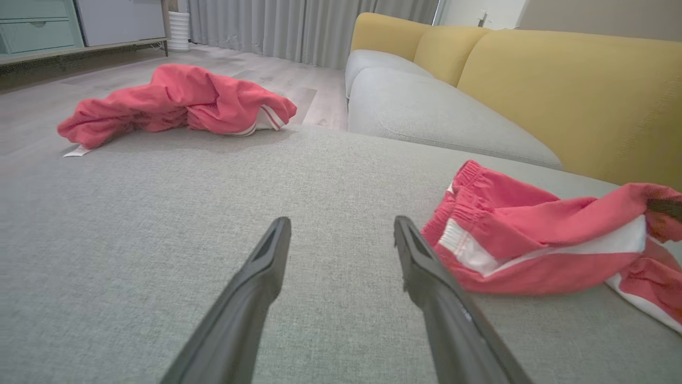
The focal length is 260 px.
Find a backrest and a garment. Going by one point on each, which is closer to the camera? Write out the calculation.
Backrest: at (586, 88), depth: about 70.7 cm
Garment: at (221, 104), depth: about 31.5 cm
Compare the depths: 31.5 < 70.7
Closer: garment
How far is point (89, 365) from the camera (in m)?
0.134
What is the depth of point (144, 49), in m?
2.519
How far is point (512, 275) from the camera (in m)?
0.189
